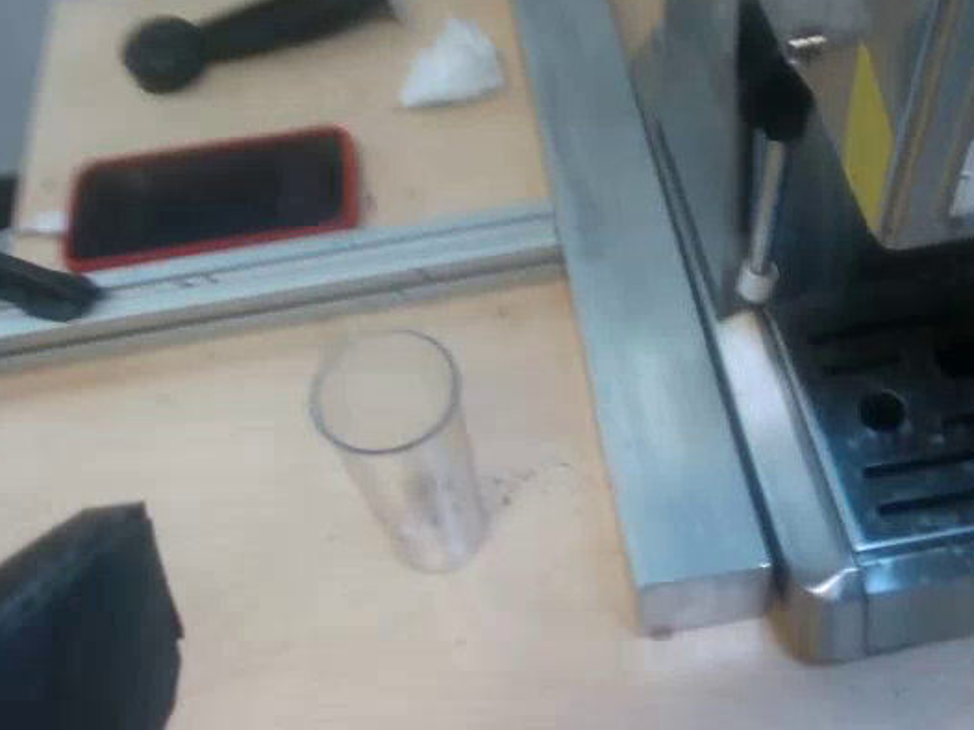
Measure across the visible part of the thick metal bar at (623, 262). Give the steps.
Real size ≈ 4.9 cm
Edge pixels: (569, 275), (678, 251)
Size in the image = √((678 − 569)² + (275 − 251)²) = 112 px
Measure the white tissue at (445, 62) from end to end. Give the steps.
Real size ≈ 5.0 cm
Edge pixels: (407, 74), (494, 48)
Size in the image = √((494 − 407)² + (74 − 48)²) = 91 px
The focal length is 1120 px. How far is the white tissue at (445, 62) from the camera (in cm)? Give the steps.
Depth = focal length × real size / size in the image = 1120 × 5.0 / 91 = 61.5 cm
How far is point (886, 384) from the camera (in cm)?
44.4
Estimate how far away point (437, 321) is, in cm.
54.6
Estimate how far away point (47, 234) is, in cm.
58.8
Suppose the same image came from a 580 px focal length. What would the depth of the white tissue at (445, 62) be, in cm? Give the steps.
Depth = focal length × real size / size in the image = 580 × 5.0 / 91 = 31.9 cm
